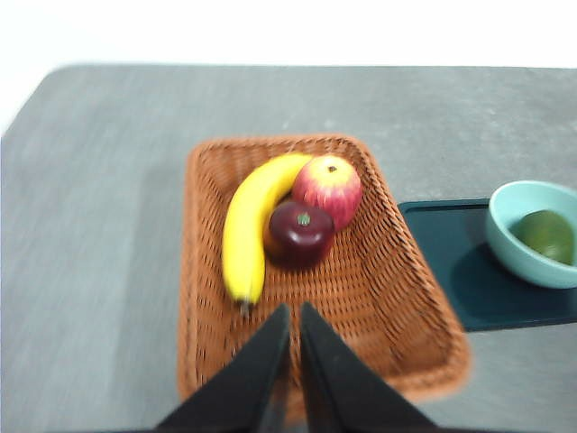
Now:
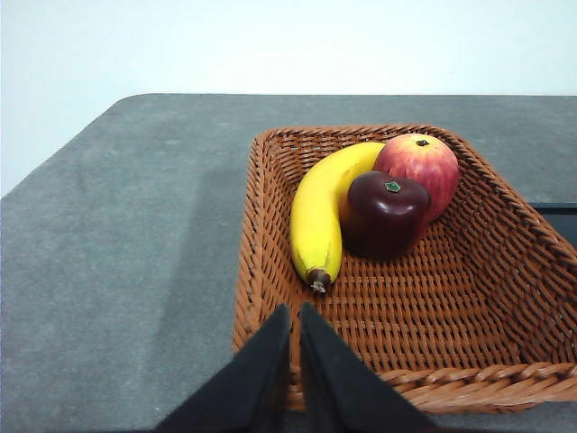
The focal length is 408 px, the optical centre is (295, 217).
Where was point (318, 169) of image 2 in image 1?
[246, 189]
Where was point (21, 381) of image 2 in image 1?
[12, 399]
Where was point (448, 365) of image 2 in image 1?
hidden
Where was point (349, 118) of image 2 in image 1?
[282, 97]
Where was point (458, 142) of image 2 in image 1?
[365, 157]
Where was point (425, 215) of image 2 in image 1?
[329, 237]
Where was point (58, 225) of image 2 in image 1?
[12, 242]
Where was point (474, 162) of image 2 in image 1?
[374, 181]
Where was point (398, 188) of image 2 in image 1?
[307, 221]
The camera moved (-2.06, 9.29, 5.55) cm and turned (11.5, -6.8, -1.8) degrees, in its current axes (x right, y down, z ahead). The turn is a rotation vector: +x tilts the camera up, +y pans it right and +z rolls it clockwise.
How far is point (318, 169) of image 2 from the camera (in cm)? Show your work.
In image 1: (246, 189)
Lens distortion: small
With the camera's turn undone = (246, 189) rotated by (-11.5, 6.8, 1.8) degrees = (294, 270)
Disparity in y = 270 − 169 = 101 px
Pixels from centre = 270 − 217 = 53 px
Depth = (focal length × move down − pixels from centre × move ahead) ÷ disparity = (408 × 9.29 − 53 × 5.55) ÷ 101 = (3790.32 − 294.15) ÷ 101 = 3496.17 ÷ 101 = 34.6 cm
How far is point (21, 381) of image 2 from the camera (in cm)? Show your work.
In image 1: (12, 399)
Lens distortion: small
With the camera's turn undone = (12, 399) rotated by (-11.5, 6.8, 1.8) degrees = (45, 480)
Disparity in y = 480 − 381 = 99 px
Pixels from centre = 480 − 217 = 263 px
Depth = (focal length × move down − pixels from centre × move ahead) ÷ disparity = (408 × 9.29 − 263 × 5.55) ÷ 99 = (3790.32 − 1459.65) ÷ 99 = 2330.67 ÷ 99 = 23.5 cm
